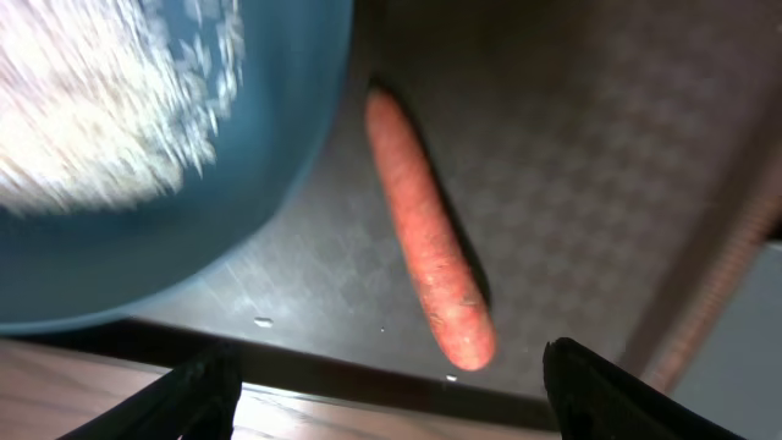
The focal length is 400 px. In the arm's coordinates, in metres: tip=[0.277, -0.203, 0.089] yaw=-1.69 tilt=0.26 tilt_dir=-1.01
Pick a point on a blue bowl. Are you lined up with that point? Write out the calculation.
Blue bowl: at (88, 263)
Where the gripper would land: (350, 236)
Gap right in the picture ≈ -0.096 m
Gap up in the picture ≈ 0.004 m
Picture right, in the arm's axes = (cos(yaw), sin(yaw)) = (cos(-1.69), sin(-1.69)) = (-0.119, -0.993)
Picture up, in the arm's axes = (-sin(yaw), cos(yaw)) = (0.993, -0.119)
Move = gap right × picture right + gap up × picture up = -0.096 × (-0.119, -0.993) + 0.004 × (0.993, -0.119) = (0.015, 0.095) m
New position = tip + move = (0.277, -0.203) + (0.015, 0.095) = (0.292, -0.108) m
Length of the move = √(0.015² + 0.095²) = 0.096 m
Lined up (within 0.02 m)? 0.096 ≥ 0.02, so no
